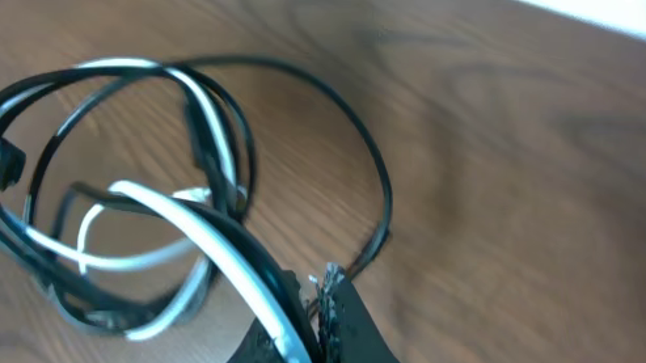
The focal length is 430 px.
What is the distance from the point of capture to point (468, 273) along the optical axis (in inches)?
13.02

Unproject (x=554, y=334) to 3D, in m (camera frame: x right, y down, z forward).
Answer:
(0.160, 0.106, 0.303)

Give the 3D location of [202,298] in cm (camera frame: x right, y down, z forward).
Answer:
(-10.6, 10.3, 37.5)

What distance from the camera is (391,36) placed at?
42.7 centimetres

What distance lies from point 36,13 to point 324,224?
1.852 feet

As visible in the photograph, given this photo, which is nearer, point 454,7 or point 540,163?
point 540,163

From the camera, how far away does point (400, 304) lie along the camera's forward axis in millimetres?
334

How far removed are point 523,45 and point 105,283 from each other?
45.3 cm

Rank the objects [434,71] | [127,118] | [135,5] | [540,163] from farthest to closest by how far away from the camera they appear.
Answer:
[135,5], [127,118], [434,71], [540,163]

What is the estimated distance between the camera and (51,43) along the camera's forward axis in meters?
0.564

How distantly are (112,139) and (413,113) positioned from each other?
33.2 cm

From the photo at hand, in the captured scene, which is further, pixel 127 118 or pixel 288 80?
pixel 127 118

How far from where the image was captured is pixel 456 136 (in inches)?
14.65

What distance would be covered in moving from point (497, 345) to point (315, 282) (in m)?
0.272

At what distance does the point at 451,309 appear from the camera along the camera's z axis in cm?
32.5

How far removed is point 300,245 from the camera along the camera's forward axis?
0.371 meters

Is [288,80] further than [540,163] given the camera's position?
Yes

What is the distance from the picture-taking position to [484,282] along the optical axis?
32.6cm

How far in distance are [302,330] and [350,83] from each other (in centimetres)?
37.1

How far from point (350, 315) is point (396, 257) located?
283 millimetres

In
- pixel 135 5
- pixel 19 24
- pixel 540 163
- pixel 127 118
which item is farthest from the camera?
pixel 19 24

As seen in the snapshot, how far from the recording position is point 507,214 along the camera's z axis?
33.9 centimetres

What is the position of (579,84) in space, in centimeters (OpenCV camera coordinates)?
(21.7, -8.2, 36.2)
